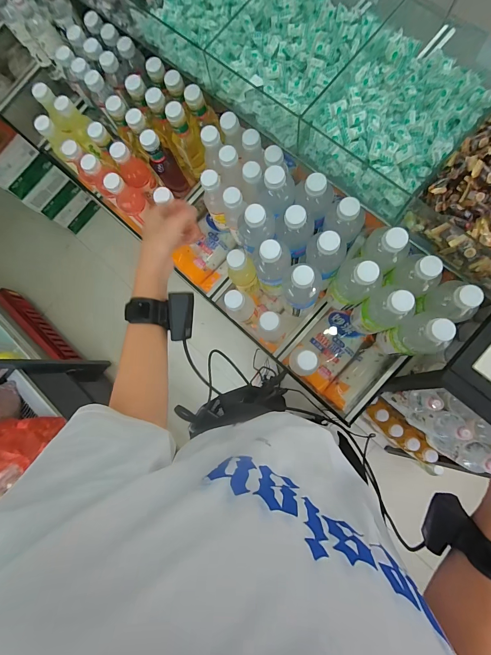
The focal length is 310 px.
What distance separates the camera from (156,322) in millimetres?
432

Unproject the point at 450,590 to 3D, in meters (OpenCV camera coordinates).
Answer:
(0.244, 0.314, 0.367)

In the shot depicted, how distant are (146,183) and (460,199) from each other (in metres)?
0.684

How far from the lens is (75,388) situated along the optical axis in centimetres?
137.2

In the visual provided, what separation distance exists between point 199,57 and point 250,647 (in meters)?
0.872

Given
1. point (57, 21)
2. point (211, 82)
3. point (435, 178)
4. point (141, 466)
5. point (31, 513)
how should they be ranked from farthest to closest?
point (57, 21), point (211, 82), point (435, 178), point (141, 466), point (31, 513)

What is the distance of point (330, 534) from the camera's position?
274 mm

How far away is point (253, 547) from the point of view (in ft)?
0.697

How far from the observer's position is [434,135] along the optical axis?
0.560m

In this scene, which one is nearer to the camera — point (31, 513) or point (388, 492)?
point (31, 513)

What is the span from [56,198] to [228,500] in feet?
5.903

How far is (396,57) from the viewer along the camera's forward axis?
604 millimetres

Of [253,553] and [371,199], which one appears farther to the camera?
[371,199]

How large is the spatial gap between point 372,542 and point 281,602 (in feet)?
0.539

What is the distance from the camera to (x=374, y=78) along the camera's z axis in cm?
60.1

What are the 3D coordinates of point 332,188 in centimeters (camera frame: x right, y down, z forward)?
(17.2, -27.4, 60.5)

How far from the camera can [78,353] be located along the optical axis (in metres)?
1.658

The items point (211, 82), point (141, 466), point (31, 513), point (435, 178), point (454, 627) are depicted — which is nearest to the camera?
point (31, 513)

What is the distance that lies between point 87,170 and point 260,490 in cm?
74.8

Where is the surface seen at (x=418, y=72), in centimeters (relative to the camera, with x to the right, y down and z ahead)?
(34.1, -50.3, 60.5)

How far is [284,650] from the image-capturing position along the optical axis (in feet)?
0.519

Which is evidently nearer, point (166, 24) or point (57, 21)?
point (166, 24)

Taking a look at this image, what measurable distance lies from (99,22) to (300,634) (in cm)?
113.9
